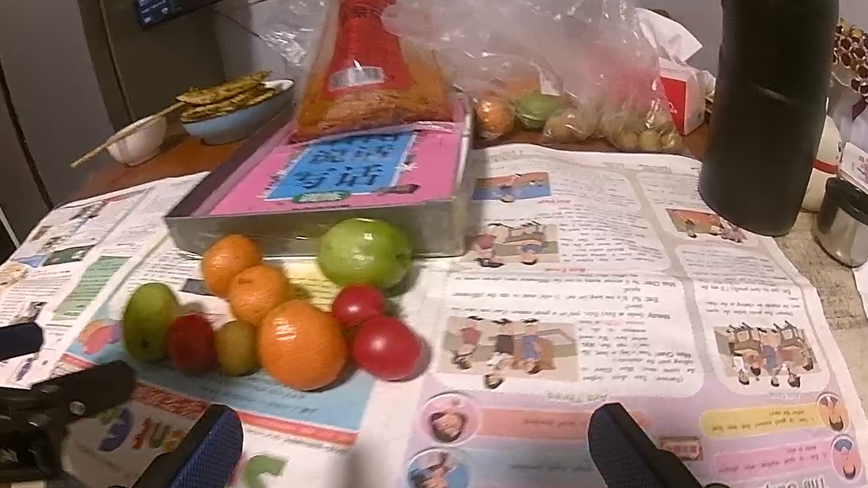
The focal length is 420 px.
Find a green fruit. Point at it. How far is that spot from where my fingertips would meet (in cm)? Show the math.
Where the fingertips would meet: at (420, 401), depth: about 12.9 cm
Green fruit: at (359, 249), depth: about 21.6 cm
Forward = object depth - fingertip depth = 21.6 - 12.9 = 8.7 cm
Right of the fingertips: about -3.2 cm
Down from the fingertips: about -5.6 cm
Straight-line distance = sqrt(forward^2 + right^2 + down^2) = sqrt(8.7^2 + (-3.2)^2 + (-5.6)^2) = 10.8 cm
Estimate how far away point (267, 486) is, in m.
0.152
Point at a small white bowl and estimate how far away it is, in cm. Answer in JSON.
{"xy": [142, 139], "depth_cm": 51.0}
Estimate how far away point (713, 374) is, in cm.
16.6
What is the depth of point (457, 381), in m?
0.188
